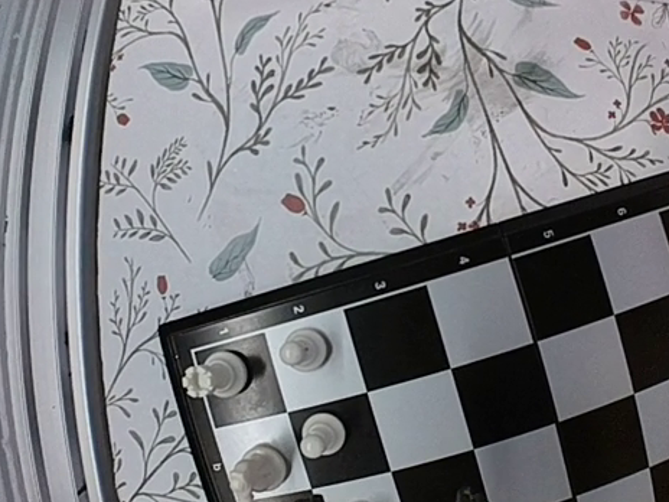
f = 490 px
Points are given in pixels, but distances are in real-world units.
Say how far the spot at <358, 215> is from the spot at <645, 77>. Tell me briefly.

Somewhere around 5.7 inches.

How far is the spot at <10, 19> from me, looking through this camera? Tell me briefly.

Somewhere near 10.2 inches.

Report the depth difference of the spot at <105, 458> with respect to the spot at <645, 77>. Tell me briefly.

That's about 1.1 inches.

Estimate the camera's range to the spot at <511, 263>. Tell me briefly.

The camera is 6.7 inches from the spot at <511, 263>.

Tell me how far into the scene the spot at <528, 6> sits, measured from the camera. Tell me briefly.

7.7 inches or so.

From where this photo was taken, how far away is the spot at <358, 215>? Tell me briefly.

Its depth is about 7.8 inches.

Measure how far the spot at <511, 263> and the spot at <528, 6> are from each other. Tell me briefly.

Roughly 4.9 inches.

